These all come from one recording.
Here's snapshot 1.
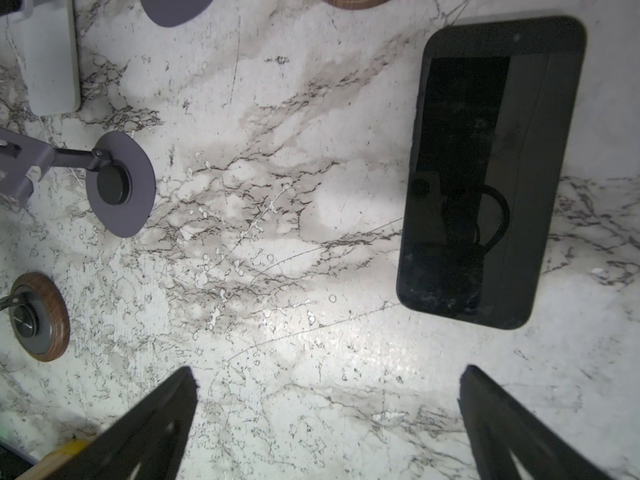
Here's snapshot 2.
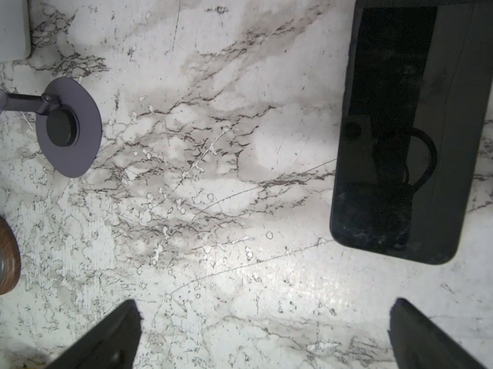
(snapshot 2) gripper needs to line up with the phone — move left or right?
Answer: Right
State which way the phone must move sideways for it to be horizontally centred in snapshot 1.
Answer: Left
